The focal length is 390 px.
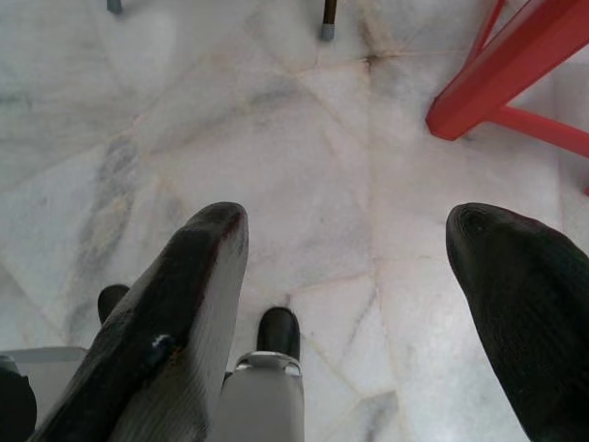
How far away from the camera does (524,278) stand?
70mm

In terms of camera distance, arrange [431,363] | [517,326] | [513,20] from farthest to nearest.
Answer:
1. [431,363]
2. [513,20]
3. [517,326]

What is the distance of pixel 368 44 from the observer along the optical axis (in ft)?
2.327

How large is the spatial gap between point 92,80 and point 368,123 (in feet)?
1.642

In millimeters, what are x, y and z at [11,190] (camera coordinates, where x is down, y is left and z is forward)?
(-55, 504, 692)

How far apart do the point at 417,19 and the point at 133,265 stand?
67.1cm

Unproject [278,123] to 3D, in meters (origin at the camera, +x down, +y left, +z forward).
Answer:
(-0.173, 0.031, 0.698)

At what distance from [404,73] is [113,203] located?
0.567 metres

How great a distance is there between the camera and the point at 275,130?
0.697 meters

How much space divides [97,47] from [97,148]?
185 millimetres

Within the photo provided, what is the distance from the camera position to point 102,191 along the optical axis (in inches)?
27.38

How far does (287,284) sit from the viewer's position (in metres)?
0.675

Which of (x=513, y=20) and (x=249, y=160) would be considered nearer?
(x=513, y=20)

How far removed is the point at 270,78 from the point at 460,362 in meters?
0.586

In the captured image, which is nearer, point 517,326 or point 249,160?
point 517,326

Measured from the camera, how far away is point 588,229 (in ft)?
2.277

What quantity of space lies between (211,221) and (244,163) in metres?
0.627

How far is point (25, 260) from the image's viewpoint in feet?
2.272

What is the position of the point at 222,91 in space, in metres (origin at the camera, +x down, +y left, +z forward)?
(-0.231, 0.129, 0.700)

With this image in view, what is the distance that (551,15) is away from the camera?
39.8 cm

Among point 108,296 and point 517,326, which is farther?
point 108,296

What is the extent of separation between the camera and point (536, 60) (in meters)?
0.449

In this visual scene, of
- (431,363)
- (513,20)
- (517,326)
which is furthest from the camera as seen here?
(431,363)
